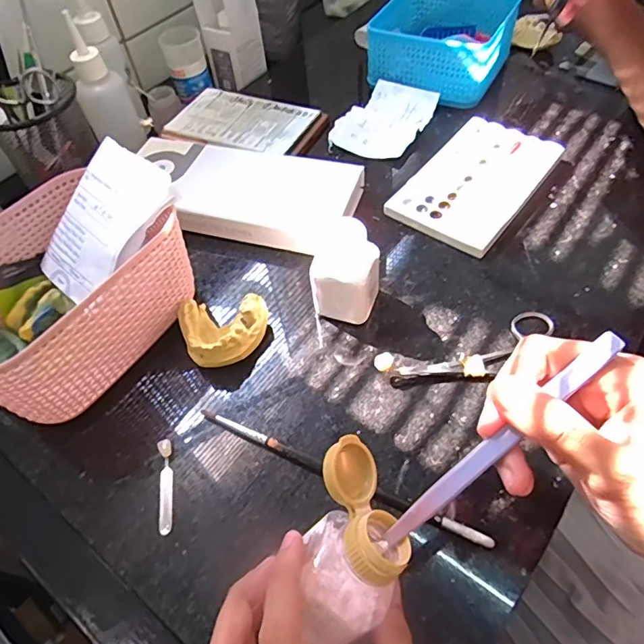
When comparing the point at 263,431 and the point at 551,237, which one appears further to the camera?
the point at 551,237

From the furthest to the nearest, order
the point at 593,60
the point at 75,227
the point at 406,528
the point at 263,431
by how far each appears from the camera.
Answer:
the point at 593,60, the point at 75,227, the point at 263,431, the point at 406,528

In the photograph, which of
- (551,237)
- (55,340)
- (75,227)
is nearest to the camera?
(55,340)

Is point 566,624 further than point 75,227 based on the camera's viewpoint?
Yes

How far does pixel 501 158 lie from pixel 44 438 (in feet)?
1.443

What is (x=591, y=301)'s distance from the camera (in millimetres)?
358

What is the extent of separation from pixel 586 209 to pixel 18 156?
0.514 m

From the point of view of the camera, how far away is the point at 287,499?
289mm

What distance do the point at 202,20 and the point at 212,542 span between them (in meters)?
0.555

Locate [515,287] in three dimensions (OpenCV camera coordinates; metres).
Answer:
(0.148, -0.027, 0.373)

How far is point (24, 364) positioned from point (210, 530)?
0.461 feet

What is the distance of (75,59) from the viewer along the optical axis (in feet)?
1.477

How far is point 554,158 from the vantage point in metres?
0.450

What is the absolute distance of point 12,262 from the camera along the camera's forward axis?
0.357 meters

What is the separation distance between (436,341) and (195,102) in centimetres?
40.0

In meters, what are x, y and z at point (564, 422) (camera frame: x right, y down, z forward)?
(0.098, 0.041, 0.198)

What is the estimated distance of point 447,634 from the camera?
0.243m

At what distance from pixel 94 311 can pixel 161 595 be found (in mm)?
166

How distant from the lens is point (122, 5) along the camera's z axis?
579 mm

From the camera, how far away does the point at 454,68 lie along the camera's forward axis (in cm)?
49.9

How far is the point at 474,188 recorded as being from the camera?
1.404 feet

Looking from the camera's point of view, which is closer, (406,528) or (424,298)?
(406,528)

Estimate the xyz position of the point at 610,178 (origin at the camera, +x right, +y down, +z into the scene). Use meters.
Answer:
(0.260, -0.129, 0.438)
